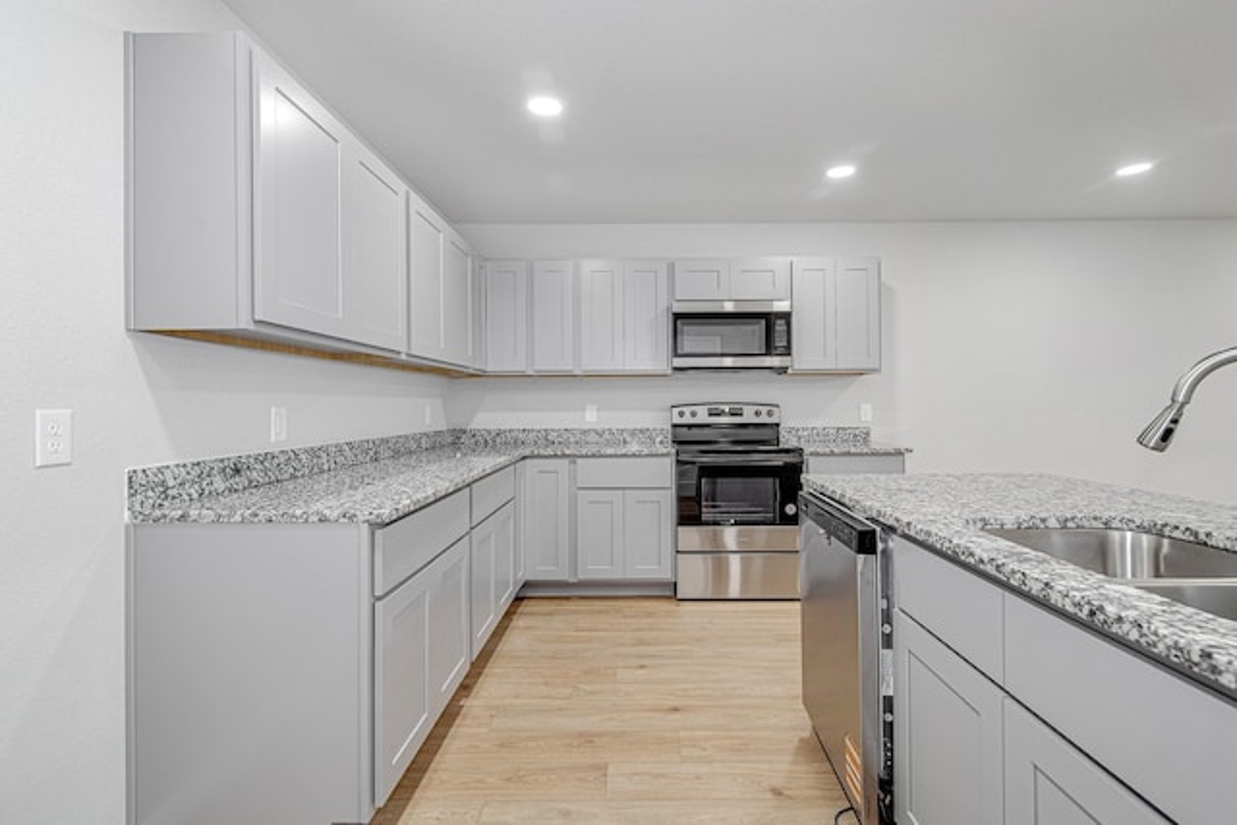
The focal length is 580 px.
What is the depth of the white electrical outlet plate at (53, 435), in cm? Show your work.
Edge pixels: (53, 409), (53, 467)
True size ≈ 13.4 cm
Size in pixels = 467 - 409 = 58 px
Distance from the camera = focal length × true size / size in pixels = 580 × 13.4 / 58 = 134.0 cm
